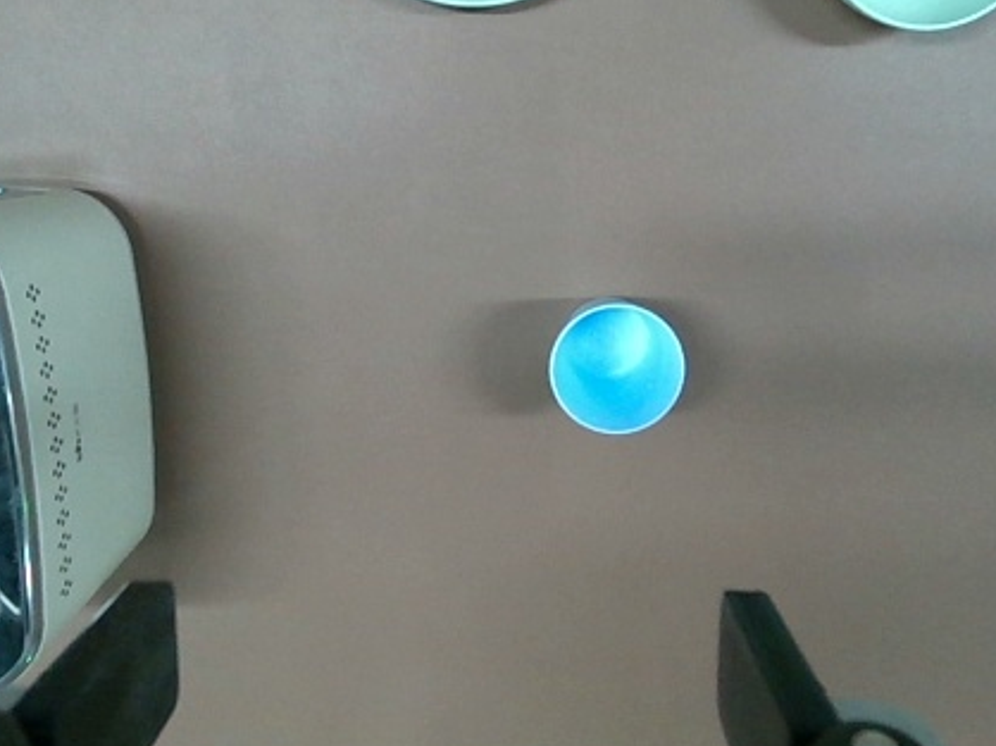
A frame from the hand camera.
<question>How much more must the gripper move forward for its fingers to be level with the bright-blue cup at (x=618, y=368)?
1. 17.2 inches
2. 10.3 inches
3. 6.2 inches
4. 28.6 inches</question>
<answer>1</answer>
<question>how far left or right do the fingers have to go to be in line with the bright-blue cup at (x=618, y=368)
1. right: 3.2 inches
2. left: 3.2 inches</question>
<answer>1</answer>
